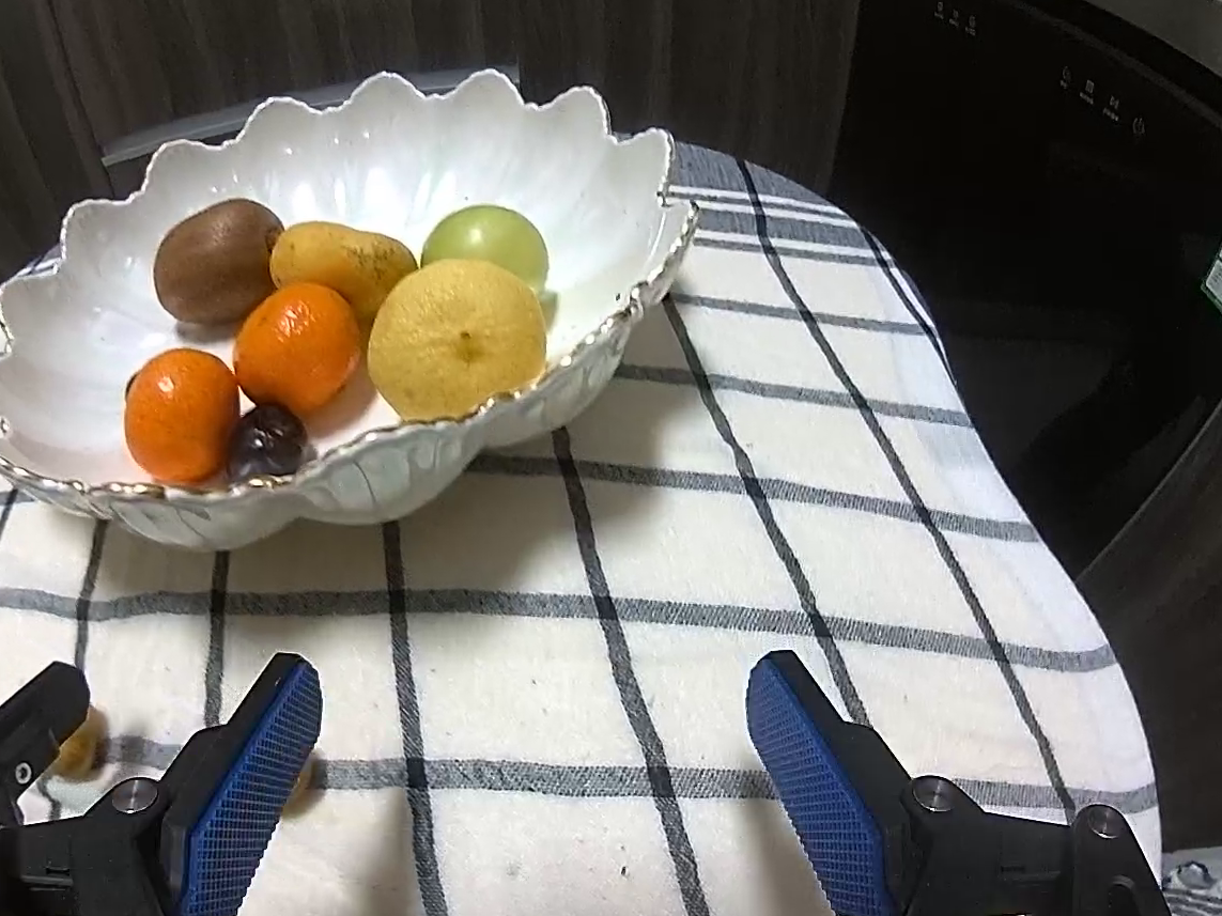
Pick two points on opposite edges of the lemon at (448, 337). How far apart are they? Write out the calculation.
True span ≈ 5.2 cm
Opposite edges: (370, 375), (535, 297)
Apparent span = √((535 - 370)² + (375 - 297)²) = 183 px
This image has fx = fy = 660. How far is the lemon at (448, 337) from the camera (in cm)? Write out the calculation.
Depth = focal length × true span / apparent span = 660 × 5.2 / 183 = 18.8 cm
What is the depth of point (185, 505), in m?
0.135
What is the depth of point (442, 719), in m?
0.166
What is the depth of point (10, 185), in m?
0.681
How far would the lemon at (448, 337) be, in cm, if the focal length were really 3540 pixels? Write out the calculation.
Depth = focal length × true span / apparent span = 3540 × 5.2 / 183 = 100.6 cm
